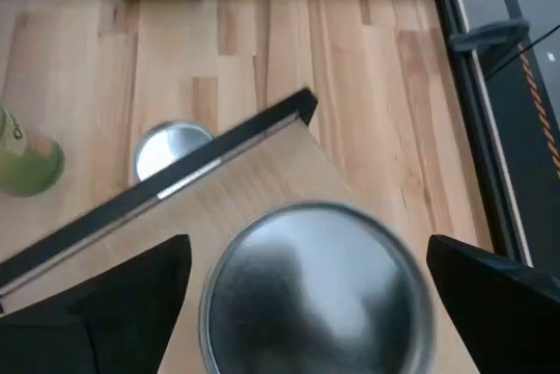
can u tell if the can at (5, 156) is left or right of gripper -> left
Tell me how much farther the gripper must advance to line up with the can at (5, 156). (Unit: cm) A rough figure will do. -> 17
